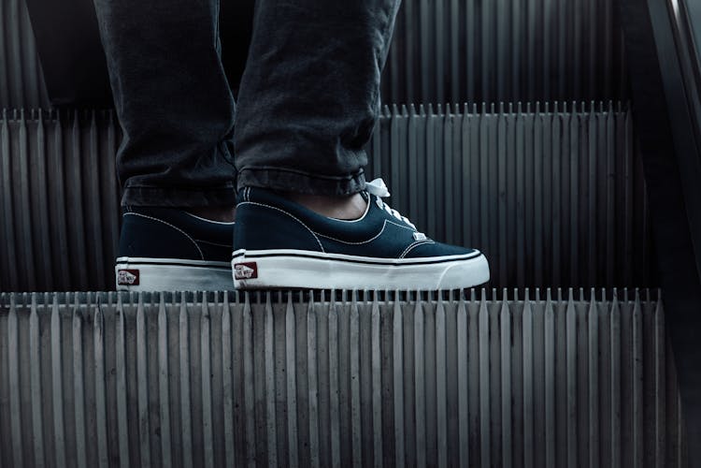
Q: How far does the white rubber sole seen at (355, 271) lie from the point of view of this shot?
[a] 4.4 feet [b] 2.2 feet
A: a
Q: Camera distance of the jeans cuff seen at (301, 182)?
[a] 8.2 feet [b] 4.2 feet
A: b
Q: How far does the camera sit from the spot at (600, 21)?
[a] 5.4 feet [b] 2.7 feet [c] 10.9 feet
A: a
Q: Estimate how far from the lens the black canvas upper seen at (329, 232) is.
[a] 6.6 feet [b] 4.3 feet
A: b
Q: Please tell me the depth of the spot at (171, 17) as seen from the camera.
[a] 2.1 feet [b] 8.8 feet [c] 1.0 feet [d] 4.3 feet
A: d
